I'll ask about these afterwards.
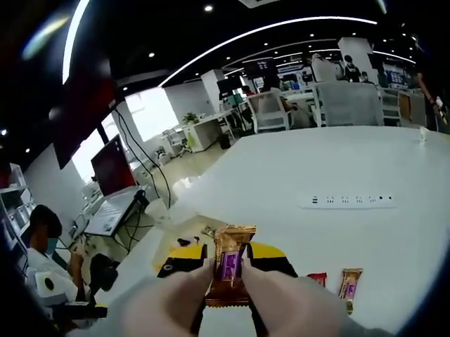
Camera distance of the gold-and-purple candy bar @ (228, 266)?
roughly 9.1 centimetres
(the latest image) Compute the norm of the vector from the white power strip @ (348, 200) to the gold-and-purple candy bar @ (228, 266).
roughly 34.8 centimetres
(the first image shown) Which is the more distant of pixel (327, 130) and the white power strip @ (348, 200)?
pixel (327, 130)
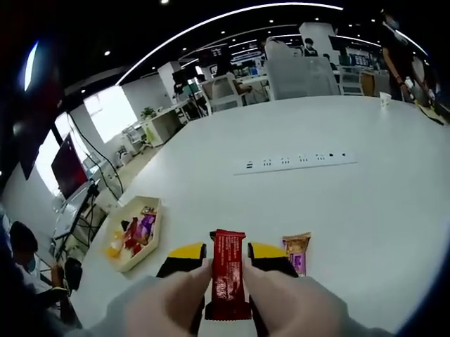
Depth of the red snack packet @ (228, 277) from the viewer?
roughly 8.3 centimetres
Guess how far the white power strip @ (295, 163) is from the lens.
roughly 30.4 centimetres
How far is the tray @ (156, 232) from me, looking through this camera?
roughly 24.4 centimetres
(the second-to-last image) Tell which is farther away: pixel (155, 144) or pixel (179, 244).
pixel (155, 144)
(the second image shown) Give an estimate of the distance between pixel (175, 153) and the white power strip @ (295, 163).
roughly 46.9 centimetres
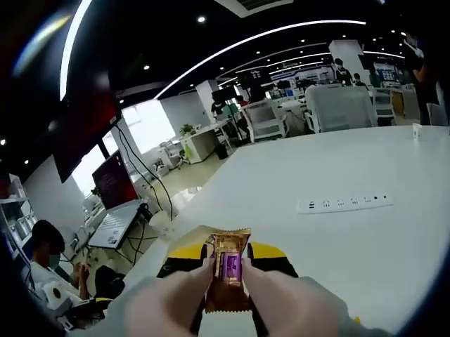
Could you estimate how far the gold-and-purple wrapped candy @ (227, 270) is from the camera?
roughly 8.7 centimetres
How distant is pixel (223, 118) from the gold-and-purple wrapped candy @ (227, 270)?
roughly 437.4 centimetres
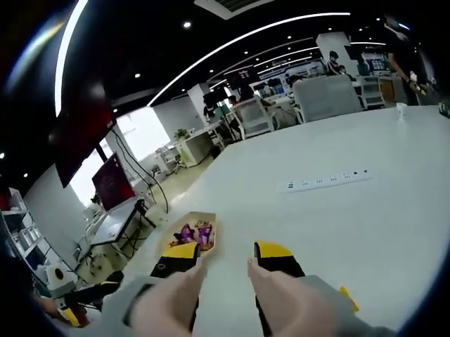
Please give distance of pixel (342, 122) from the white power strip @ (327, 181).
roughly 49.4 centimetres
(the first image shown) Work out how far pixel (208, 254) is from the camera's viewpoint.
roughly 29.8 centimetres
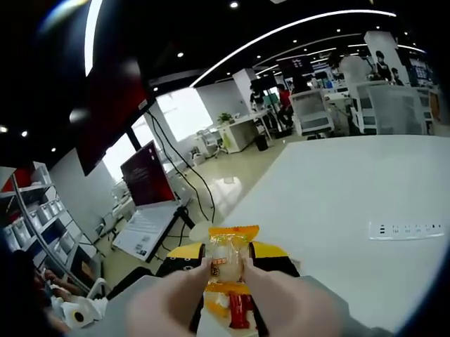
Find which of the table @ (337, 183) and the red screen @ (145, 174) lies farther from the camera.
the red screen
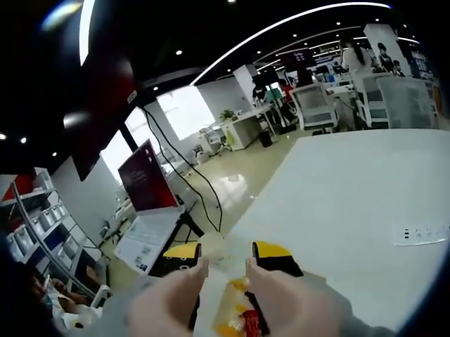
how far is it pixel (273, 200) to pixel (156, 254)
roughly 39.2 centimetres
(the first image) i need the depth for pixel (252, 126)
roughly 414.1 centimetres
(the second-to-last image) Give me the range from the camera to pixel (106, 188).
roughly 298.7 centimetres
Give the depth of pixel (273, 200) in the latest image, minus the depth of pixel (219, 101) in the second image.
-137.8 centimetres
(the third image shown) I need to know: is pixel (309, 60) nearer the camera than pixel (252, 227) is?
no
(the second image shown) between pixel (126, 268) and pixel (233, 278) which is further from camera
pixel (126, 268)
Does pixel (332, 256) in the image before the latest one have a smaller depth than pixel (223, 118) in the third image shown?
yes
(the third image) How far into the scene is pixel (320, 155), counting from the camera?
roughly 54.3 centimetres
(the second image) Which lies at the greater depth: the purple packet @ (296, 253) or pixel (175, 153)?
pixel (175, 153)
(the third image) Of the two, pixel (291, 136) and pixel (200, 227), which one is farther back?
pixel (291, 136)
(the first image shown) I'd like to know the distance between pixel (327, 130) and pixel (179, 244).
roughly 85.0 centimetres
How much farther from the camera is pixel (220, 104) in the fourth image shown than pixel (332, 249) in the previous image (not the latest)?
350.3 centimetres
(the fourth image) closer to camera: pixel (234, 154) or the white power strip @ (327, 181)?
the white power strip @ (327, 181)
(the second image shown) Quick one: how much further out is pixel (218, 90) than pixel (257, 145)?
roughly 133.7 centimetres
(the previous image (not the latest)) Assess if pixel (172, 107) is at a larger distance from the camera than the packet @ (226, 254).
yes
